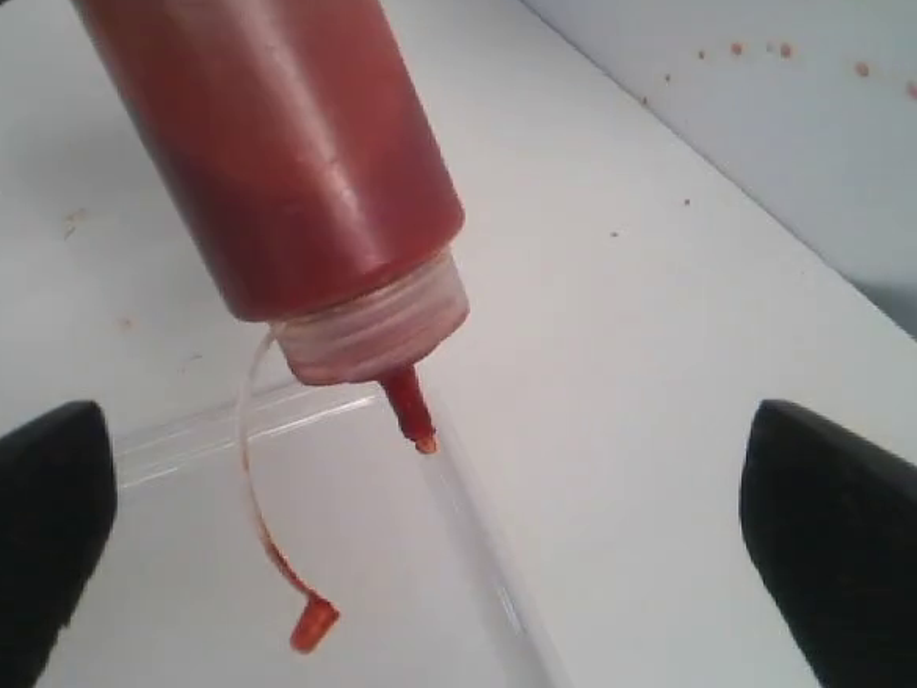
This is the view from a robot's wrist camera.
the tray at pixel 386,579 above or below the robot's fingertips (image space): below
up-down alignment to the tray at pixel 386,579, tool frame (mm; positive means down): +149
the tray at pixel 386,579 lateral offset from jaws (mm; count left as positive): +11
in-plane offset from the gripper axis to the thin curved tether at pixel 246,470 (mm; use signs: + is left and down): [+72, +120]
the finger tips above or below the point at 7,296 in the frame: below
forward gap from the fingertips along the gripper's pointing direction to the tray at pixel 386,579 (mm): 150
